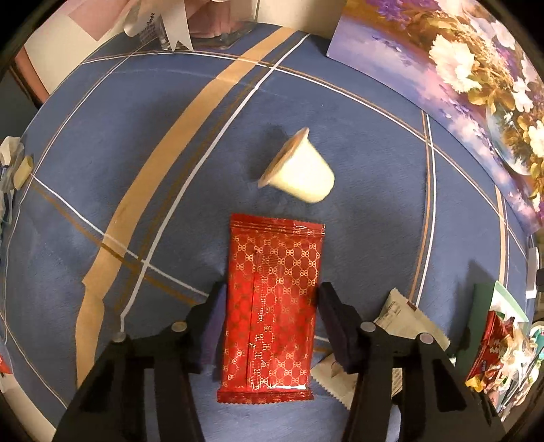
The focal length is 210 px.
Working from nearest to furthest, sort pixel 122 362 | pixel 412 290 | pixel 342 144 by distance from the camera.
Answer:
pixel 122 362, pixel 412 290, pixel 342 144

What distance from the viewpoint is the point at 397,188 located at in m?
0.15

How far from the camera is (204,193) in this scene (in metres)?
0.14

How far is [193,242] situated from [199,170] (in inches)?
2.06

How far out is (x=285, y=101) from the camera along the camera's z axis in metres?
0.16

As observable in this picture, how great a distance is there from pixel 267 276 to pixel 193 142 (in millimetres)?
115

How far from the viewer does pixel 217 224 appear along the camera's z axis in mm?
133

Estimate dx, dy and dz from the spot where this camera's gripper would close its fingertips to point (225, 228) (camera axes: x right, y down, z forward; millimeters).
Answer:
(-29, -38, 2)

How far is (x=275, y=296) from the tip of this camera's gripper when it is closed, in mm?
12

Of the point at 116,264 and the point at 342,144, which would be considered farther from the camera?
the point at 342,144

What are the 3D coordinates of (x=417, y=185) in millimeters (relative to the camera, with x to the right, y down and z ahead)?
(138, -45, 159)

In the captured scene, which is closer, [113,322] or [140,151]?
[113,322]

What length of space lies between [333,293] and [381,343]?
44 mm

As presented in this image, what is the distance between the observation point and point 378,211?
0.483 ft

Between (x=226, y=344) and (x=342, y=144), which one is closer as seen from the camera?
(x=226, y=344)

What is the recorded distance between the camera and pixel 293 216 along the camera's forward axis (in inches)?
5.46

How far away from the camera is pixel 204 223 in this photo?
0.13m

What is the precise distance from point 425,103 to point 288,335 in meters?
0.32

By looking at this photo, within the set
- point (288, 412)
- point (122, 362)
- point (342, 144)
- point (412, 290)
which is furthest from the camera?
point (342, 144)

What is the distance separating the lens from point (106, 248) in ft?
0.39

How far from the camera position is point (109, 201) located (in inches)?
5.00

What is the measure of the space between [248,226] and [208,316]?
0.06m

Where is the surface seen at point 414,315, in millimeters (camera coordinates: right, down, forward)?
(105, 60, 118)

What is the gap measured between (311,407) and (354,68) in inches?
14.13

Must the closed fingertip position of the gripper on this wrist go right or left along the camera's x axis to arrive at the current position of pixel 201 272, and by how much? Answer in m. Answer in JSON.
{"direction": "left", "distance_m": 0.044}

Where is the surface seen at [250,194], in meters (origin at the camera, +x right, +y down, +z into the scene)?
(-0.014, -0.026, 0.139)

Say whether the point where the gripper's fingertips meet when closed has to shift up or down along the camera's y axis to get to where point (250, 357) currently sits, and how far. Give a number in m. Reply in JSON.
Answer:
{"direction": "down", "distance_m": 0.039}
